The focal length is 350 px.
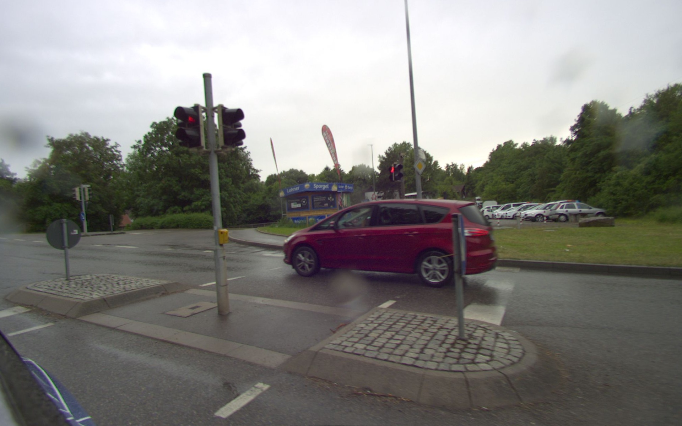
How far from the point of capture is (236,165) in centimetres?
4326

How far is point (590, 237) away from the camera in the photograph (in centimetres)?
1334

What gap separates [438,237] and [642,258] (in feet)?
17.4

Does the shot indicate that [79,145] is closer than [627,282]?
No

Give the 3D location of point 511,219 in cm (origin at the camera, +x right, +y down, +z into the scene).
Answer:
(296, 13, 598)

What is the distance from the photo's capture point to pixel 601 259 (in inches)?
318

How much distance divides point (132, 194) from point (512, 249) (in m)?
49.8

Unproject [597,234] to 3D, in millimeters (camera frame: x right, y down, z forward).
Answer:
(10392, 859, 14070)

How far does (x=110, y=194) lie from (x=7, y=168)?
1099 cm

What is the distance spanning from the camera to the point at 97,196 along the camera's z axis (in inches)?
1670

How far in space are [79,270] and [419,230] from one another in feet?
30.1

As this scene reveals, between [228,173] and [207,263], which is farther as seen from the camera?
[228,173]

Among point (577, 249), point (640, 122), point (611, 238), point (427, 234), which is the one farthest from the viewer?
point (640, 122)

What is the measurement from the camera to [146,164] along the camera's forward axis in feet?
126

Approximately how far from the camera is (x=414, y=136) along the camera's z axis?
1163cm

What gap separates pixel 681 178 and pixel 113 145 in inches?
2429

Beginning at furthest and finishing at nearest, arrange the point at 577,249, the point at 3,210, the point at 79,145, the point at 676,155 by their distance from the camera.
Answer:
the point at 79,145, the point at 3,210, the point at 676,155, the point at 577,249

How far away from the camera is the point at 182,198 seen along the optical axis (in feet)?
127

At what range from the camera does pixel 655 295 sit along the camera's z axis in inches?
280

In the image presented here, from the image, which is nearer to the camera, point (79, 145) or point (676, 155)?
point (676, 155)

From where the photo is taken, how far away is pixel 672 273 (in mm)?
6905

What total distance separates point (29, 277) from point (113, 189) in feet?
132

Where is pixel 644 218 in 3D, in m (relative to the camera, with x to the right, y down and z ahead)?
(19.57, 0.44, 22.47)
